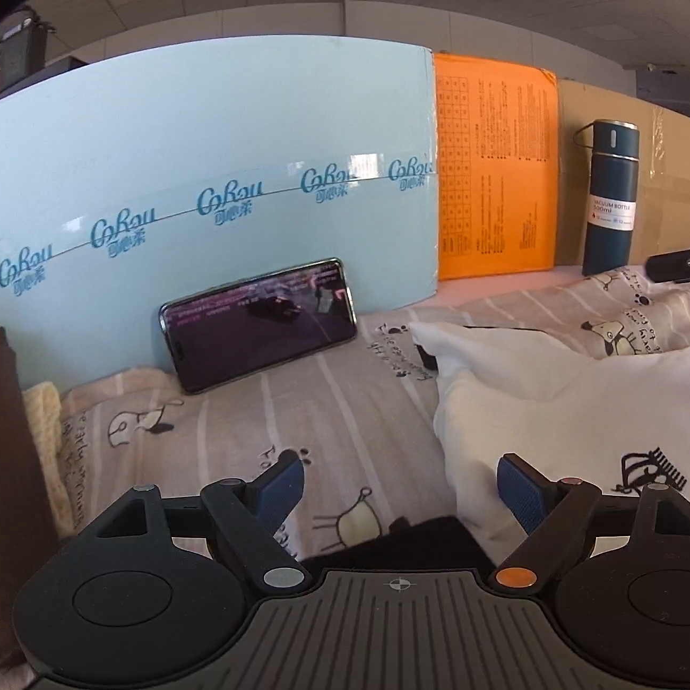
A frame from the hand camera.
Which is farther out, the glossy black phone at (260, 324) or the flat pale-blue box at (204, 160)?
The glossy black phone.
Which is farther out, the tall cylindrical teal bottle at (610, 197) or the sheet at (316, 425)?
The tall cylindrical teal bottle.
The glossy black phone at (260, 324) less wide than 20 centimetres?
Yes.
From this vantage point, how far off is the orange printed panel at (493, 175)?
About 43.4 centimetres.
